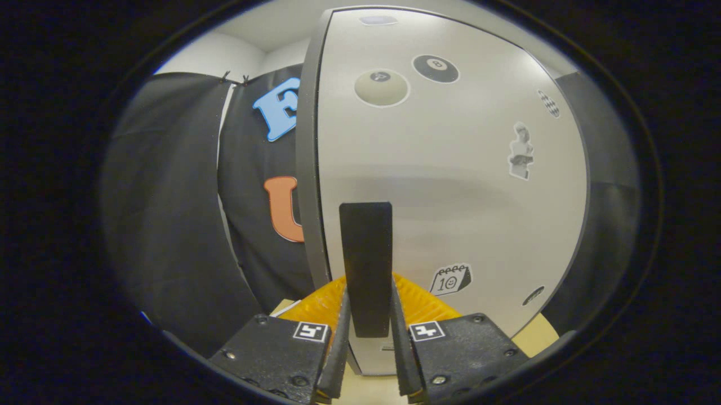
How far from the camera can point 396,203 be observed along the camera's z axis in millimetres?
137

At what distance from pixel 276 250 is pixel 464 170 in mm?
785

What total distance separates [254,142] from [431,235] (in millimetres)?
887

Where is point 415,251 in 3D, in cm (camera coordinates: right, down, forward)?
(4.0, 3.9, 14.4)

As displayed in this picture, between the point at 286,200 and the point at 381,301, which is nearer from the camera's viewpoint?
the point at 381,301

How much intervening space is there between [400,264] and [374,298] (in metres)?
0.040

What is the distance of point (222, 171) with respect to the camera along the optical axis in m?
0.687

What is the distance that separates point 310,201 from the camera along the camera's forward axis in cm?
14.1

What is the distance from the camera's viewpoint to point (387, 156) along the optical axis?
13.1 centimetres

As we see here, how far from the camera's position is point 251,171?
27.51 inches

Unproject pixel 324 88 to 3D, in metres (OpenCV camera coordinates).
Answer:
(-0.037, -0.121, 0.123)

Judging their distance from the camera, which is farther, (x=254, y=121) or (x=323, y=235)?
(x=254, y=121)

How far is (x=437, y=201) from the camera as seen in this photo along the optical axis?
0.443 feet

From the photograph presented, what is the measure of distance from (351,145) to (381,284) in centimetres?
11.8

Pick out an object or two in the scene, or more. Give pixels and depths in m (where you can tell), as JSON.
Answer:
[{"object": "calendar sticker", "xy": [450, 279], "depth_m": 0.148}, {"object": "black handle", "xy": [366, 264], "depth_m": 0.116}, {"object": "eight-ball sticker", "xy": [435, 68]}, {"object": "shoe cabinet door", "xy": [450, 186], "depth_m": 0.132}]

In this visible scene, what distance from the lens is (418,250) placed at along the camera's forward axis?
0.471ft

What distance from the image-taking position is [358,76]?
11.9 centimetres
